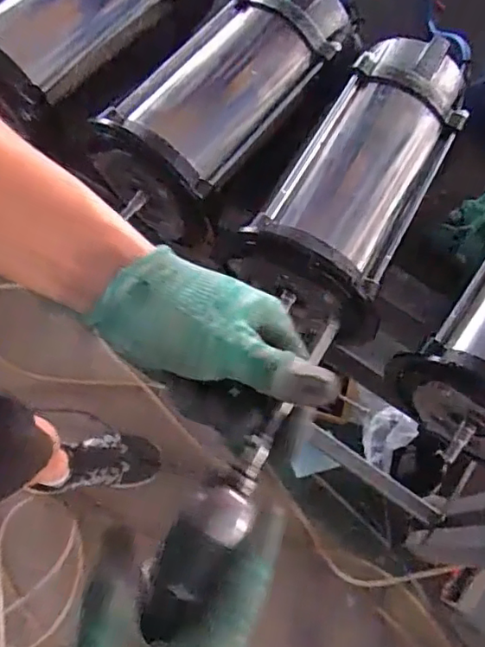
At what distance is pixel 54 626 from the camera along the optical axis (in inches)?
44.64

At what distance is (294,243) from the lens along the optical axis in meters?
0.389

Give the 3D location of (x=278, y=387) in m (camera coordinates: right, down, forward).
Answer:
(0.021, 0.035, 0.307)

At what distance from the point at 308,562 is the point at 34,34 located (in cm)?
107.6

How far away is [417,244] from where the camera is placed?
518mm

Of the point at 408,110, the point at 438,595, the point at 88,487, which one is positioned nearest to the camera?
the point at 408,110

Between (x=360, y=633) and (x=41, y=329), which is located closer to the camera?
(x=360, y=633)

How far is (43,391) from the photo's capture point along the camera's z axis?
4.355 ft

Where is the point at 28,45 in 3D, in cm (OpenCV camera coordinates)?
(-18.8, -24.8, 50.6)

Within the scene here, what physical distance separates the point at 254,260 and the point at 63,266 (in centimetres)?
15.4

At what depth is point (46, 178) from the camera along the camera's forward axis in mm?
315

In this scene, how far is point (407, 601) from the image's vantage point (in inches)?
44.62

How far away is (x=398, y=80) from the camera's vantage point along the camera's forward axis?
1.486 ft

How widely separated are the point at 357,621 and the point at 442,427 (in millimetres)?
894

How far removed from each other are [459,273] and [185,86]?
0.293 m

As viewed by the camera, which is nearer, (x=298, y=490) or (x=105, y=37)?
(x=105, y=37)

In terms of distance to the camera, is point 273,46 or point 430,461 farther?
point 430,461

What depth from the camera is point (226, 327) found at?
30.7cm

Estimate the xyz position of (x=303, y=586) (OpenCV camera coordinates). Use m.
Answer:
(0.133, 0.550, 1.195)

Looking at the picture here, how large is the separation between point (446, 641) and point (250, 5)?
45.68 inches

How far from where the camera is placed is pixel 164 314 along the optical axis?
0.310 metres

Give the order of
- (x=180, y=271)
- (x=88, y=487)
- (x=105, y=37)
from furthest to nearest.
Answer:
1. (x=88, y=487)
2. (x=105, y=37)
3. (x=180, y=271)

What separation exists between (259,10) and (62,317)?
985 millimetres
